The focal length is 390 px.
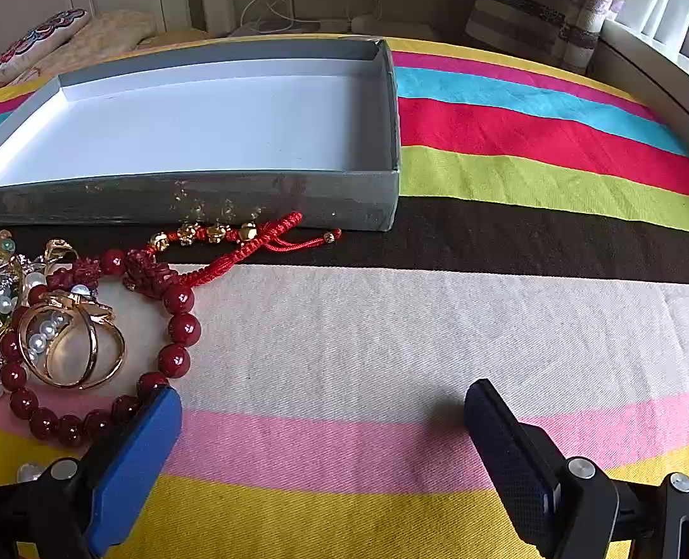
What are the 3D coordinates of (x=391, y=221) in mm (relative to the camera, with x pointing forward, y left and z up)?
(160, -19, 24)

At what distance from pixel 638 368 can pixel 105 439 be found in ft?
0.615

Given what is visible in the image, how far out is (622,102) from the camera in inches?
12.05

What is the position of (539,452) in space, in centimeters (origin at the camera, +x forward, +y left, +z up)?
(7.4, -4.5, -3.9)

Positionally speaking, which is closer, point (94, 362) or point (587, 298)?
point (94, 362)

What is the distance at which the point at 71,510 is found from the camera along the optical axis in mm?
51

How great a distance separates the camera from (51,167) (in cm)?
19.8

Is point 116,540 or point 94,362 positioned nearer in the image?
point 116,540

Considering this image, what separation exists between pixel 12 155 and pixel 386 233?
0.292m

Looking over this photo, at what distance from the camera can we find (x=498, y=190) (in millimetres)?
188

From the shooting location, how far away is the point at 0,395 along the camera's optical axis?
0.105 metres

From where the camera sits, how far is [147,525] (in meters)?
0.090

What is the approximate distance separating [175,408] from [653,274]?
224 millimetres

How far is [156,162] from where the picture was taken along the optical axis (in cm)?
19.4

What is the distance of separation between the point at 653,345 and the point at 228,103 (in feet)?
0.923

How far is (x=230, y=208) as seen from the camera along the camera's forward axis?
156 mm

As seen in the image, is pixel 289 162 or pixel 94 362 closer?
pixel 94 362

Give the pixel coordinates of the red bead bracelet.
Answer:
(176, 325)
